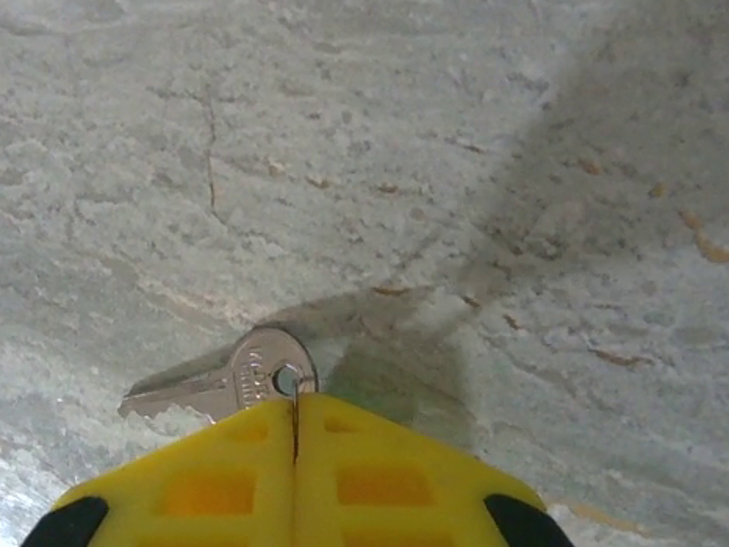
side offset the key at (266, 366) - Left 0.2 inches.
